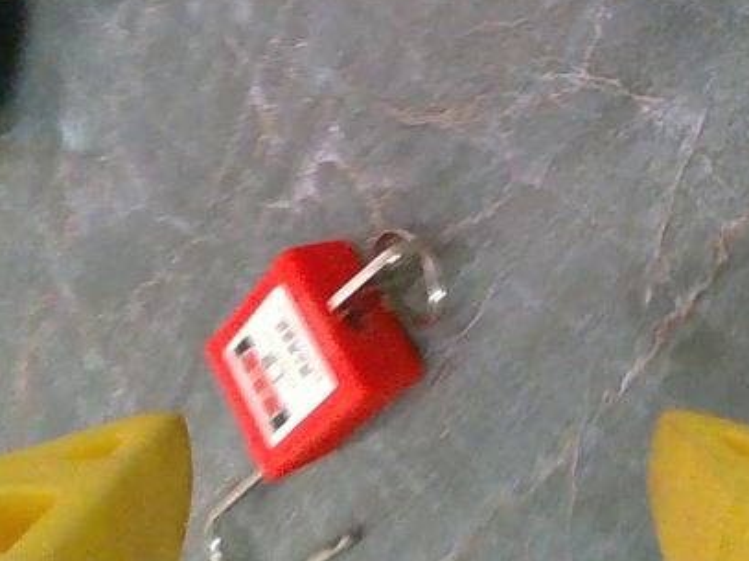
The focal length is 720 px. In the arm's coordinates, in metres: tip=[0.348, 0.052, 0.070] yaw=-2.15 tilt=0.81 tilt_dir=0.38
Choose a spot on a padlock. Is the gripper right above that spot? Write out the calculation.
Padlock: at (313, 355)
Spot straight below the gripper: (615, 356)
Error right in the picture ≈ -0.059 m
Error up in the picture ≈ -0.005 m
Picture right, in the arm's axes = (cos(yaw), sin(yaw)) = (cos(-2.15), sin(-2.15)) = (-0.547, -0.837)
Picture up, in the arm's axes = (-sin(yaw), cos(yaw)) = (0.837, -0.547)
Move = error right × picture right + error up × picture up = -0.059 × (-0.547, -0.837) + (-0.005) × (0.837, -0.547) = (0.028, 0.052) m
New position = tip + move = (0.348, 0.052) + (0.028, 0.052) = (0.376, 0.104) m
Length of the move = √(0.028² + 0.052²) = 0.059 m
Lined up (within 0.02 m)? 0.059 ≥ 0.02, so no
